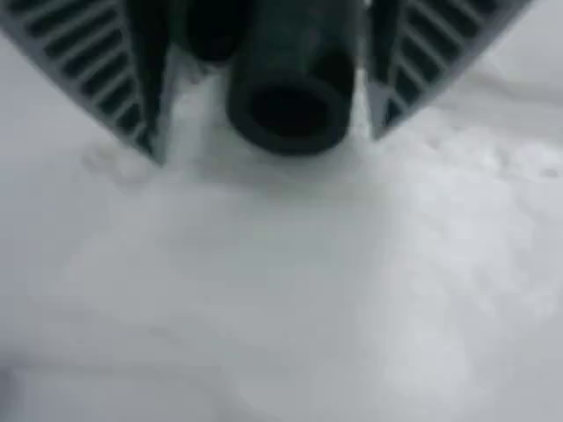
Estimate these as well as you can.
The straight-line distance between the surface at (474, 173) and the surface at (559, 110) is 25 mm.
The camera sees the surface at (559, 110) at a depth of 104 mm.
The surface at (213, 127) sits 111 mm from the camera.
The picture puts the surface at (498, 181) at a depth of 115 mm.
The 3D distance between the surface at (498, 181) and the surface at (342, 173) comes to 44 mm.
